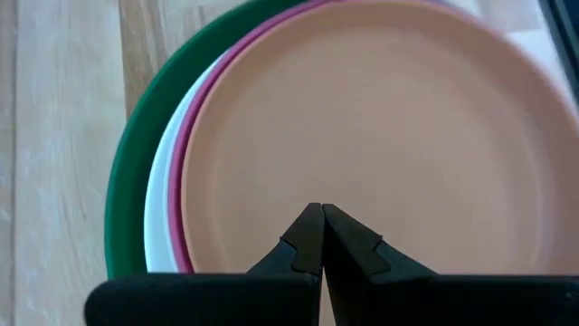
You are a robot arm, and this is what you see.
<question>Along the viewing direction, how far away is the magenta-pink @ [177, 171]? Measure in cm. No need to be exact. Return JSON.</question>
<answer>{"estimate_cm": 14}</answer>
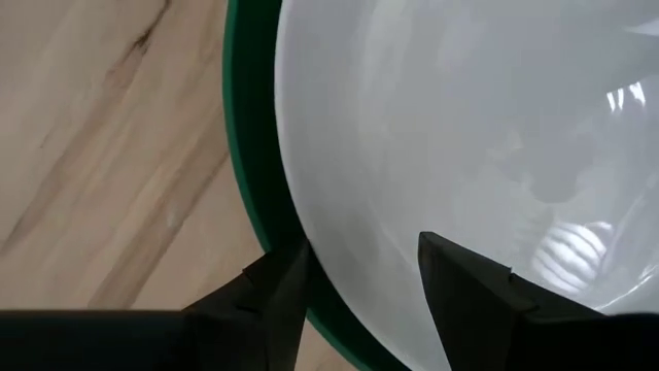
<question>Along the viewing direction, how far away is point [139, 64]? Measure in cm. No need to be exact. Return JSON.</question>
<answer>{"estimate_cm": 17}</answer>
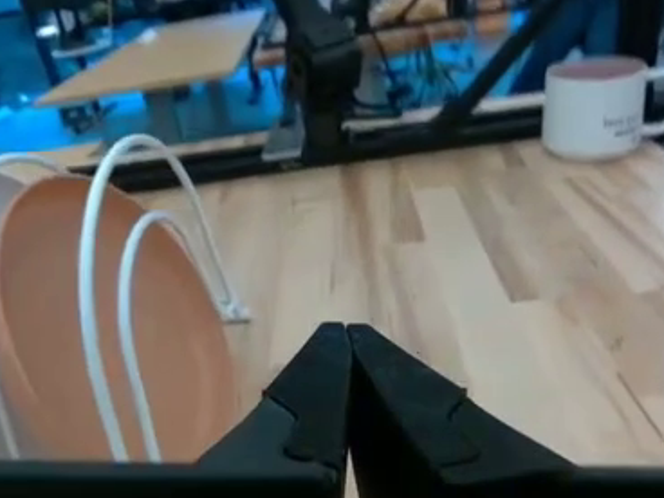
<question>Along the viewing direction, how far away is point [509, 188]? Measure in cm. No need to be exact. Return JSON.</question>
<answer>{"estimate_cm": 71}</answer>
